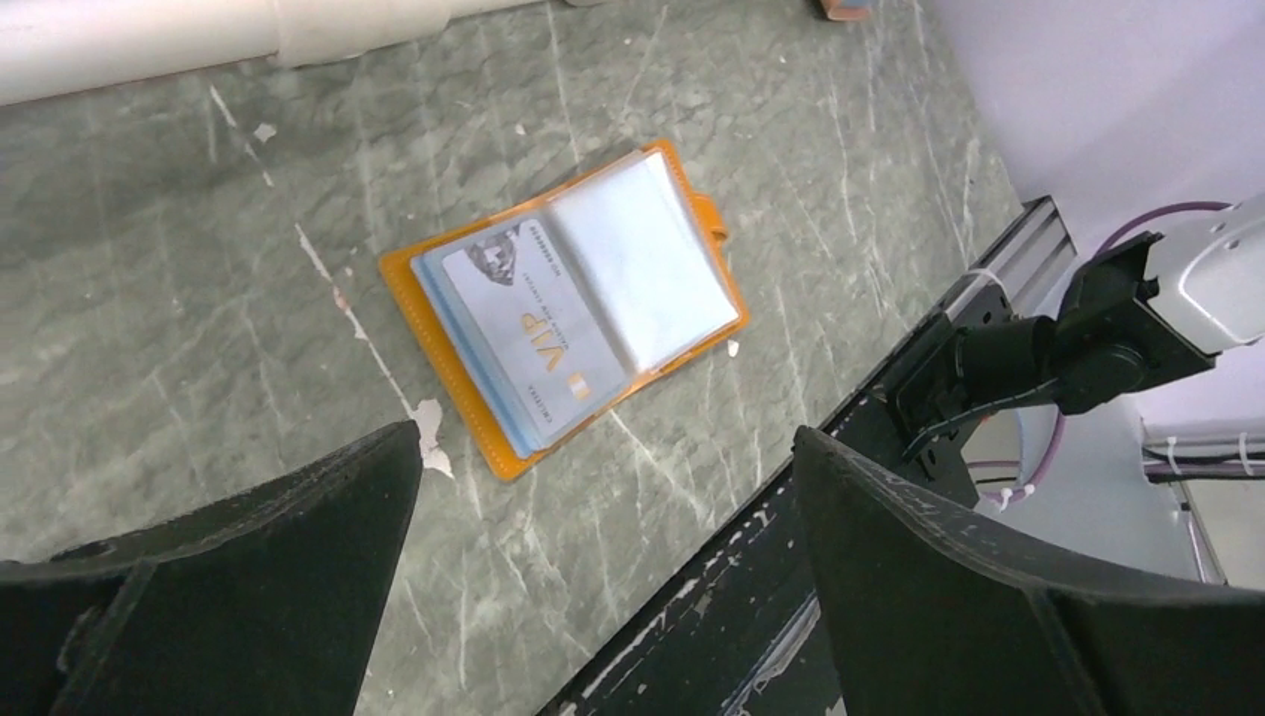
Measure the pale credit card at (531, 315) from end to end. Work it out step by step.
Real span ≈ 8.9 cm
Opposite edges: (486, 236), (589, 414)
Span in the image = √((589 - 486)² + (414 - 236)²) = 206 px
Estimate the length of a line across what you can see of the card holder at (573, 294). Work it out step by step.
Real span ≈ 10.2 cm
Opposite edges: (525, 201), (634, 391)
Span in the image = √((634 - 525)² + (391 - 201)²) = 219 px
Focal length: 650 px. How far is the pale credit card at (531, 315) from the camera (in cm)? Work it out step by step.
Distance from the camera = focal length · real span / span in the image = 650 · 8.9 / 206 = 28.1 cm
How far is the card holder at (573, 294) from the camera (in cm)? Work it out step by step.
Distance from the camera = focal length · real span / span in the image = 650 · 10.2 / 219 = 30.3 cm
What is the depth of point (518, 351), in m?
0.272
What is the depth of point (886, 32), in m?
0.526
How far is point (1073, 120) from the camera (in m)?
0.608
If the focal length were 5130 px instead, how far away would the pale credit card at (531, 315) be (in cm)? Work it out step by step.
Distance from the camera = focal length · real span / span in the image = 5130 · 8.9 / 206 = 221.6 cm
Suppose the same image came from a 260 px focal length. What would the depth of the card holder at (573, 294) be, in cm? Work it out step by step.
Distance from the camera = focal length · real span / span in the image = 260 · 10.2 / 219 = 12.1 cm
